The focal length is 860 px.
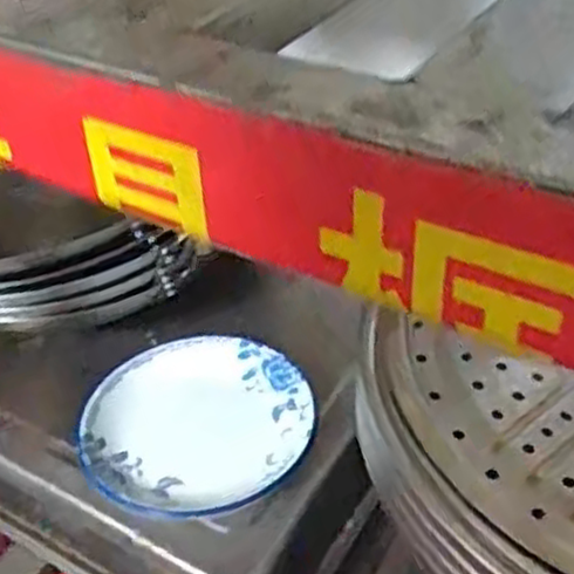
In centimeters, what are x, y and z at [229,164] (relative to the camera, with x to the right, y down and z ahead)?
(-1.3, -2.8, 19.7)

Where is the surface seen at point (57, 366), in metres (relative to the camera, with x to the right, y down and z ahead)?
(-0.185, 0.064, 0.688)

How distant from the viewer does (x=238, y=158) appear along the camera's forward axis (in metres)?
0.195

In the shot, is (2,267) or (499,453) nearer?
(499,453)

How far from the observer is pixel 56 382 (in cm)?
69.5

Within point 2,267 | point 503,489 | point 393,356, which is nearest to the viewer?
point 503,489

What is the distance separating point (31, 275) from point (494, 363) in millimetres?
287

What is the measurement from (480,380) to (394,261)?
263 mm

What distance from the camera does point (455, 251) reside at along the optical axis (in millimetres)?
175

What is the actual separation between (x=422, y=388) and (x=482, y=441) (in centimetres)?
4.1

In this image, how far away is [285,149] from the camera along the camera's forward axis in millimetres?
185

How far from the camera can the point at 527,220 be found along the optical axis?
0.161m

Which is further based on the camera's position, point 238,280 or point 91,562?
point 238,280

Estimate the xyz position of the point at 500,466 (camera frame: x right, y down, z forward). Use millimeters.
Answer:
(97, 82, 397)

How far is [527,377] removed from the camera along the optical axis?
436 millimetres

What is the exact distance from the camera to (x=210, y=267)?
2.233 ft

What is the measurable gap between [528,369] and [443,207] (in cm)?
29.0

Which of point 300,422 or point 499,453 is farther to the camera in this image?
point 300,422

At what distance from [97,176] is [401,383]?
0.251 m

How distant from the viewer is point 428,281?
182mm

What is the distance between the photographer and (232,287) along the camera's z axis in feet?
2.325

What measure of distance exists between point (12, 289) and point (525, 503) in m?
0.336

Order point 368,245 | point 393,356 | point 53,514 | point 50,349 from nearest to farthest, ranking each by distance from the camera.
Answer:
point 368,245 → point 393,356 → point 53,514 → point 50,349
